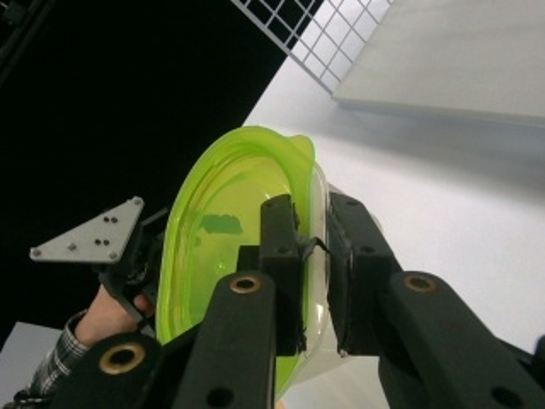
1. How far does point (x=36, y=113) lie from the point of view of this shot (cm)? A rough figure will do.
99 centimetres
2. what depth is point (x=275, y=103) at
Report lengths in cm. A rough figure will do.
52 centimetres
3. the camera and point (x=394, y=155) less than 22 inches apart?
yes
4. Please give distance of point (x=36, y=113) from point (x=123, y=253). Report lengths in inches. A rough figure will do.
35 inches
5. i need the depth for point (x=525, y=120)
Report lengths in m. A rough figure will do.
0.22 metres
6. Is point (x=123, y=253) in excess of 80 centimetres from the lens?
no
